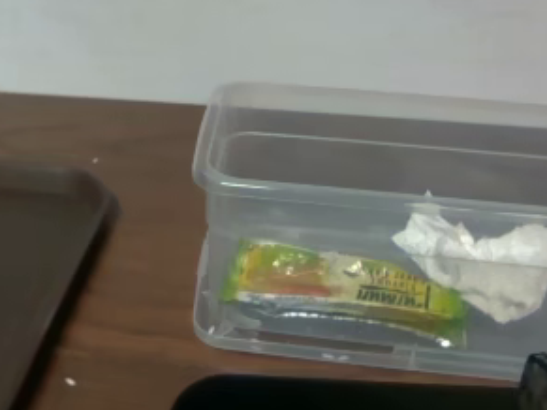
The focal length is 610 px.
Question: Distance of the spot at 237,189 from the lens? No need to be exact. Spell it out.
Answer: twenty-eight centimetres

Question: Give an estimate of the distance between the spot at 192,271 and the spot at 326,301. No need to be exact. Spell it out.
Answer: nine centimetres

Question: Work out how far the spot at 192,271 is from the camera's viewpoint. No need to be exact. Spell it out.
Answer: thirty-nine centimetres

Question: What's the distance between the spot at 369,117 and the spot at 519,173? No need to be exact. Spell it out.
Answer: eleven centimetres

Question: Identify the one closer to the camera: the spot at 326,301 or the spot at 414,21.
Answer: the spot at 326,301

